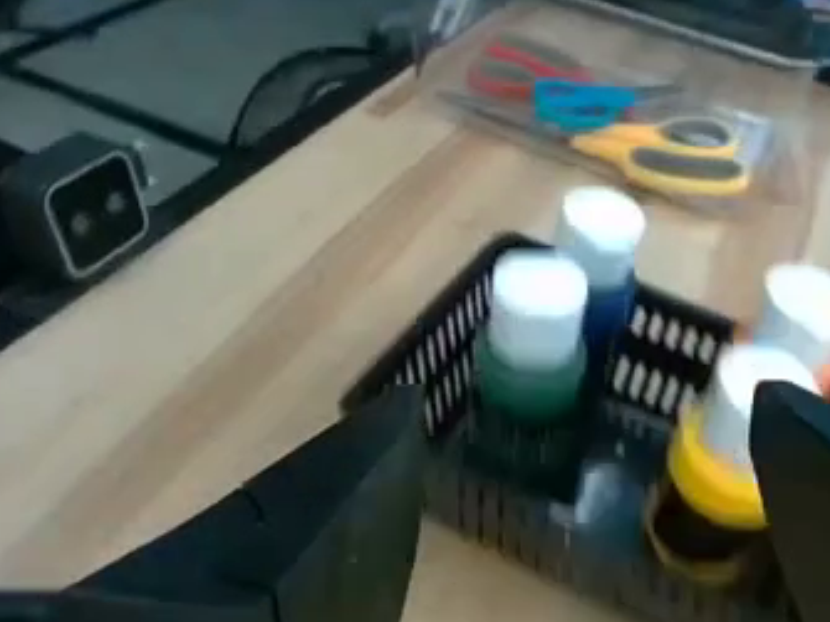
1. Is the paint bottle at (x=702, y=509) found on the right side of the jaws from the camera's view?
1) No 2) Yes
2) Yes
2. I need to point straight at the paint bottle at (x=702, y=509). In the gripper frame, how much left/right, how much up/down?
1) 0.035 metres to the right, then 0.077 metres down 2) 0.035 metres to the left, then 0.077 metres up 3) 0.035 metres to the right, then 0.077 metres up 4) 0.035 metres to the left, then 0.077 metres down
1) 0.035 metres to the right, then 0.077 metres down
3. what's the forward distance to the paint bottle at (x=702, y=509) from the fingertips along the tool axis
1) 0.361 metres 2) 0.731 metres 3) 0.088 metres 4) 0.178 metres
3) 0.088 metres
